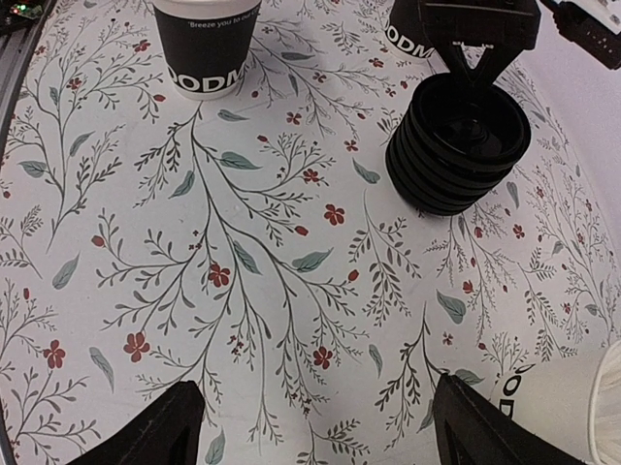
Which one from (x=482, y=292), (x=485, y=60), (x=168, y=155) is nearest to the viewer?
(x=485, y=60)

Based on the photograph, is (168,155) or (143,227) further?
(168,155)

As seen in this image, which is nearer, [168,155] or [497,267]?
[168,155]

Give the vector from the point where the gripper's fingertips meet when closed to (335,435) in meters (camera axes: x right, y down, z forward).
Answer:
(0.014, 0.085, 0.098)

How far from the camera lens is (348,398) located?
20.3 cm

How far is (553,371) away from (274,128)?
0.951 ft

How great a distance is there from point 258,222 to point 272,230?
0.011 m

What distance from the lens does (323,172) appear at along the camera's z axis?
0.851 feet

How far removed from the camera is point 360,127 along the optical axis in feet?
0.938

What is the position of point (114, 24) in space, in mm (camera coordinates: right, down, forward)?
(-218, -226, 269)

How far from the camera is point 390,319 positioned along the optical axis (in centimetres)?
23.0

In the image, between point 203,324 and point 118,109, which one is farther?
point 118,109

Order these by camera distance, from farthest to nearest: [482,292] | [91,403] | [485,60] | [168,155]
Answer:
[482,292]
[168,155]
[485,60]
[91,403]

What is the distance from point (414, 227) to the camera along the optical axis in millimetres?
262

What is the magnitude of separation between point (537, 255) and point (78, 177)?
0.428 meters

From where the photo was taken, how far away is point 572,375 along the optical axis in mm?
155

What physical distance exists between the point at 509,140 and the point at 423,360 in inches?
6.88

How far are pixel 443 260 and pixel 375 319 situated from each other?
81mm

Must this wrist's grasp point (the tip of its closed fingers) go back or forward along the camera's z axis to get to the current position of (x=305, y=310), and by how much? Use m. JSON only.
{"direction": "forward", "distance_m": 0.125}

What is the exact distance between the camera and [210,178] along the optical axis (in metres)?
0.235

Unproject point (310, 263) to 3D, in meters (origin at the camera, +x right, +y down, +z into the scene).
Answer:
(-0.001, 0.023, 0.231)

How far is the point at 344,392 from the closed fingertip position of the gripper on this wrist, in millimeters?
126

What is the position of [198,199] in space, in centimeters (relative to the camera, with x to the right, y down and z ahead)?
(-8.1, -2.2, 22.7)

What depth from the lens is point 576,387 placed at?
144 millimetres

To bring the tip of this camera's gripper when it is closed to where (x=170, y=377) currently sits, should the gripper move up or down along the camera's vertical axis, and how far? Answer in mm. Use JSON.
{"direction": "down", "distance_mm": 41}

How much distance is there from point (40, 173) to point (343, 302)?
26.0 centimetres

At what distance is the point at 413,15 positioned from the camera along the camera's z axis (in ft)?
0.924
